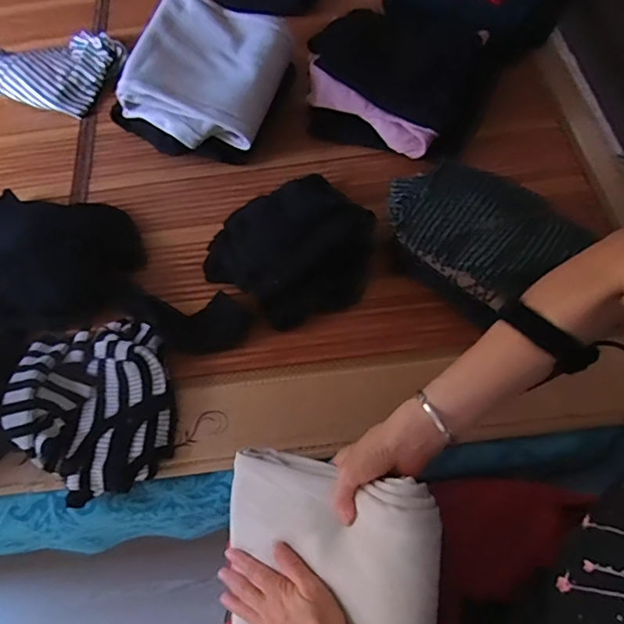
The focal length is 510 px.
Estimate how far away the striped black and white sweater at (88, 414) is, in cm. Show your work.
Endpoints: (83, 330), (83, 506)
Real size ≈ 22.6 cm
Size in the image = 506 − 330 = 176 px
Depth = focal length × real size ÷ size in the image = 510 × 22.6 ÷ 176 = 65.5 cm
